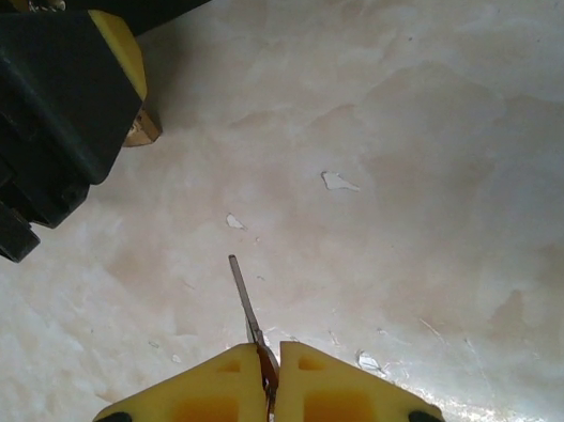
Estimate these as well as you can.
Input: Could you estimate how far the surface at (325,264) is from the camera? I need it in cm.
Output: That's 17 cm.
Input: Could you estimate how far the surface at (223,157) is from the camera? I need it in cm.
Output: That's 20 cm.
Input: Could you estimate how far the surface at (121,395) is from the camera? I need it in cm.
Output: That's 24 cm.
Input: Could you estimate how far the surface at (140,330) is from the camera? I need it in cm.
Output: That's 23 cm.
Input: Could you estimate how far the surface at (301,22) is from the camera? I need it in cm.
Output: That's 17 cm.
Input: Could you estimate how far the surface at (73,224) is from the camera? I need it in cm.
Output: That's 25 cm.
